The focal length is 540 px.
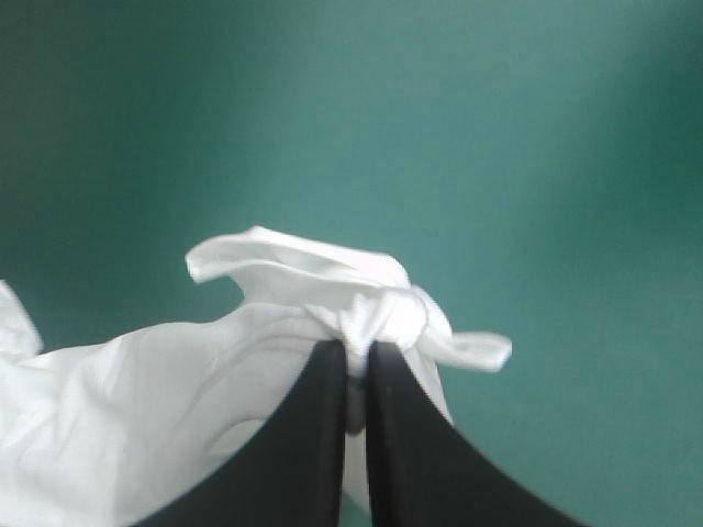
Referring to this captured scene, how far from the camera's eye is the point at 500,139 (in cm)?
44.8

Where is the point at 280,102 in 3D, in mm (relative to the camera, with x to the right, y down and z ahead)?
(-57, -110, 441)

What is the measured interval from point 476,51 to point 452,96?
0.180 feet

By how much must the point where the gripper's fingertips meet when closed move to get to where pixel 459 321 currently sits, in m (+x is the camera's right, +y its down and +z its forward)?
(0.077, 0.027, 0.266)

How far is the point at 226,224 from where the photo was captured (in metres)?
0.40

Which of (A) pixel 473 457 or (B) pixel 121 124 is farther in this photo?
(B) pixel 121 124

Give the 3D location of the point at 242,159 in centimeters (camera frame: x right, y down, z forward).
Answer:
(-8.3, -6.0, 41.9)

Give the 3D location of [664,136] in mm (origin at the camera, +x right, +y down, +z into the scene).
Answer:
(266, -86, 464)

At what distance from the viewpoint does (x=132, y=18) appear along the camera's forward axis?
457 millimetres

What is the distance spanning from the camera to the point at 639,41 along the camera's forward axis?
1.643 ft

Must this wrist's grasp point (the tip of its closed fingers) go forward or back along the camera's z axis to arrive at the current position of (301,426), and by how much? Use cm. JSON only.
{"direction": "back", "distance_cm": 3.9}

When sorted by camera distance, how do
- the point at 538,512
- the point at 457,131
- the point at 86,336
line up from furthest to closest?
the point at 457,131 > the point at 86,336 > the point at 538,512

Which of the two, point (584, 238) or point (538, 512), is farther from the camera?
point (584, 238)

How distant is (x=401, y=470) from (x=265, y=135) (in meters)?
0.38

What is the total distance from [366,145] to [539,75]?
172mm

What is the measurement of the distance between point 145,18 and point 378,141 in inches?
8.74

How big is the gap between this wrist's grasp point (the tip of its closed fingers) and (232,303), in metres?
0.27

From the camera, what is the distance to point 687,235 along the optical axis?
1.417ft

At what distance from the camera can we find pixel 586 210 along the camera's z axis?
0.43 m

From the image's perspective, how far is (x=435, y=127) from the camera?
1.464 feet

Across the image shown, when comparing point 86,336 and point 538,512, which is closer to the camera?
point 538,512

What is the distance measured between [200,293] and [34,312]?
105mm

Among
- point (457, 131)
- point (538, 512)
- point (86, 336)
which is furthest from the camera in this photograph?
point (457, 131)

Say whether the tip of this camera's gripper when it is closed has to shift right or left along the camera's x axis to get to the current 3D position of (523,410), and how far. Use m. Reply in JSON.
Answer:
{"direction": "right", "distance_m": 0.116}

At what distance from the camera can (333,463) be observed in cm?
7.6

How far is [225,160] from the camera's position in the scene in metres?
0.42

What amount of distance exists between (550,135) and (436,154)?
100 millimetres
